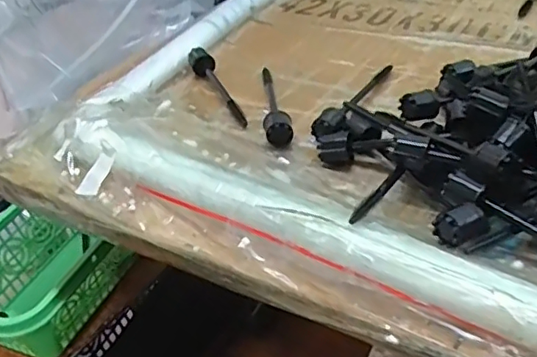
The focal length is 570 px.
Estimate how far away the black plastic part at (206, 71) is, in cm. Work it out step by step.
Edges: (192, 48), (245, 128)
Physical span ≈ 5.8 cm
Span in pixels = √((245 - 192)² + (128 - 48)²) = 96 px
Distance from the camera = focal length · physical span / span in pixels = 570 · 5.8 / 96 = 34.4 cm
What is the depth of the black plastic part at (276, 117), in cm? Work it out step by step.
Edges: (266, 67), (278, 148)
Physical span ≈ 4.7 cm
Span in pixels = √((278 - 266)² + (148 - 67)²) = 82 px
Distance from the camera = focal length · physical span / span in pixels = 570 · 4.7 / 82 = 32.7 cm
